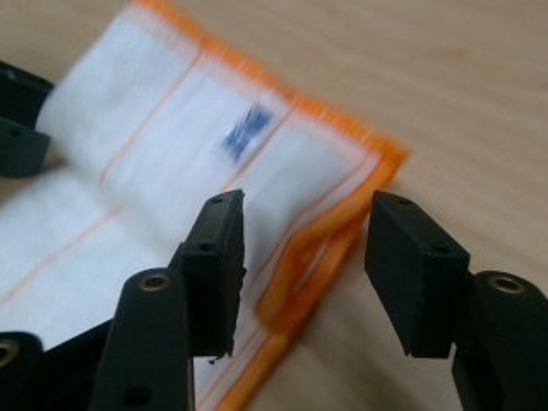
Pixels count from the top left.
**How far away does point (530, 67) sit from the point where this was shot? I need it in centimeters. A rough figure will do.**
19 centimeters

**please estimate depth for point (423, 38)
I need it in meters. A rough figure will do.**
0.21 meters

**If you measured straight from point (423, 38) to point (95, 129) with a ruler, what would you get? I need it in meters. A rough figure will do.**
0.18 meters

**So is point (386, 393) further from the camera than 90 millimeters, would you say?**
Yes

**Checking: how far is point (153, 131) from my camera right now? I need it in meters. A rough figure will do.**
0.16 meters

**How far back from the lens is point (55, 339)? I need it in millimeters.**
112 millimeters

